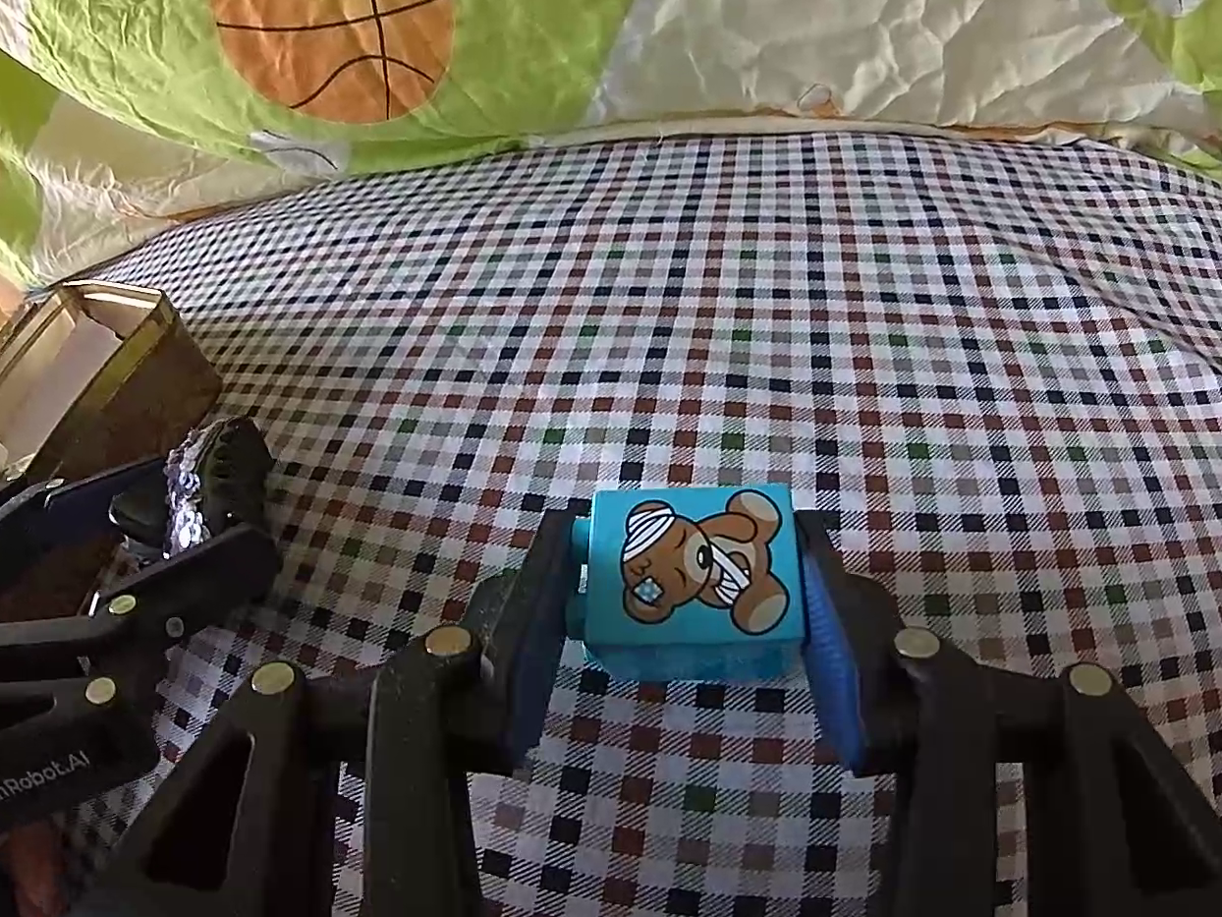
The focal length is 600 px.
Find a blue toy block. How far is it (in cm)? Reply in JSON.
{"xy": [694, 574], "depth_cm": 10.0}
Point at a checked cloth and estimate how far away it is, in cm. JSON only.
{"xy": [1076, 396], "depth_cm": 17.1}
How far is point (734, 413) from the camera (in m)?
0.180
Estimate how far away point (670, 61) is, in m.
0.278
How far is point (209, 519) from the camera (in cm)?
12.8
